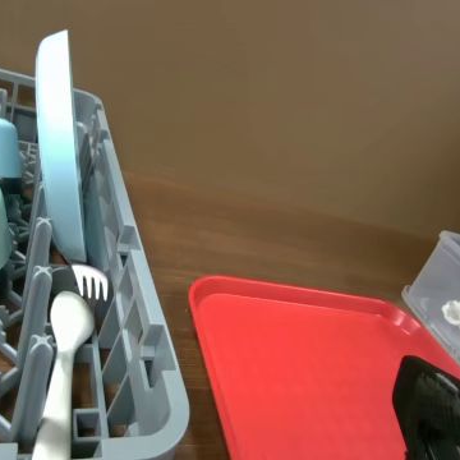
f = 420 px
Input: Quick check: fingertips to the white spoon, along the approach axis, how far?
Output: About 16.2 centimeters
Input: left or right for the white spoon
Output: Left
